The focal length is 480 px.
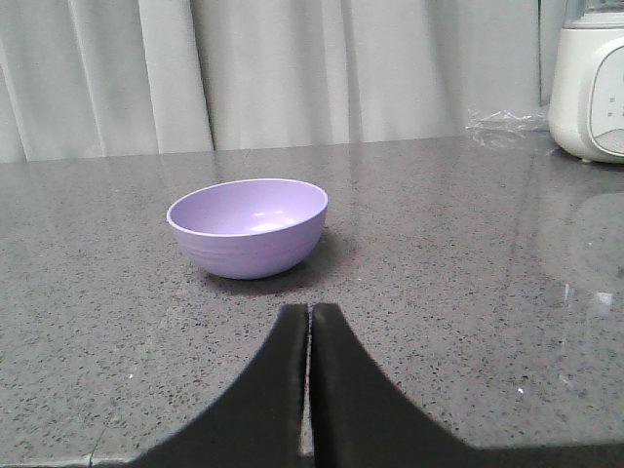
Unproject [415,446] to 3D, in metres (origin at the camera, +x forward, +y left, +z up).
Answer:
(0.064, -0.014, -0.030)

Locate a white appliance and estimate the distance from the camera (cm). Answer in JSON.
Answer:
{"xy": [590, 82], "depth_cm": 56.4}

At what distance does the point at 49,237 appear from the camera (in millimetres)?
514

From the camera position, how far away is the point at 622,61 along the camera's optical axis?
1.763 feet

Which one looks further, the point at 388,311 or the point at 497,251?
the point at 497,251

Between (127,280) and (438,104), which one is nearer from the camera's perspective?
(127,280)

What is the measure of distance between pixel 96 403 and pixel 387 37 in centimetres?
68.0

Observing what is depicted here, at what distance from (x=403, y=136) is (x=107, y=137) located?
0.502m

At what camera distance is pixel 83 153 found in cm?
84.3

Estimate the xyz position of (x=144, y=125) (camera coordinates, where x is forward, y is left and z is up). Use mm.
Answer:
(824, 279, 160)

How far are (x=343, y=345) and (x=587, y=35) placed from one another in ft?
2.015

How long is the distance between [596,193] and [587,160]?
0.110m

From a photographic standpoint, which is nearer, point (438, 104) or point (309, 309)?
point (309, 309)

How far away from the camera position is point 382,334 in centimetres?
31.9

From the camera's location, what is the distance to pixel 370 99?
0.816 metres

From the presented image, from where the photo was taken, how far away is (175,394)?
0.280 meters

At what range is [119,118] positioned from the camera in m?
0.816

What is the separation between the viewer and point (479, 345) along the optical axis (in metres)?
0.303
